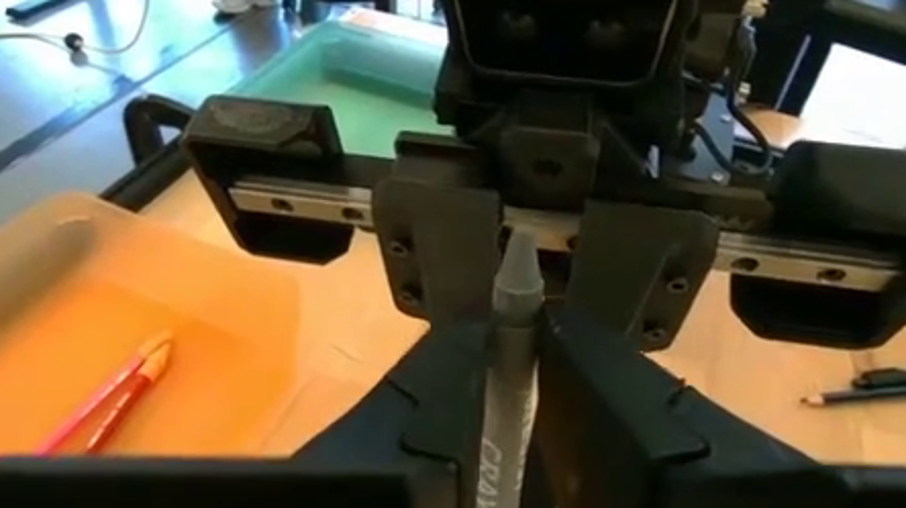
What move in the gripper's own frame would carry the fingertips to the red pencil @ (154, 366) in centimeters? 19.0 centimetres to the left, 16.2 centimetres down, 24.4 centimetres forward
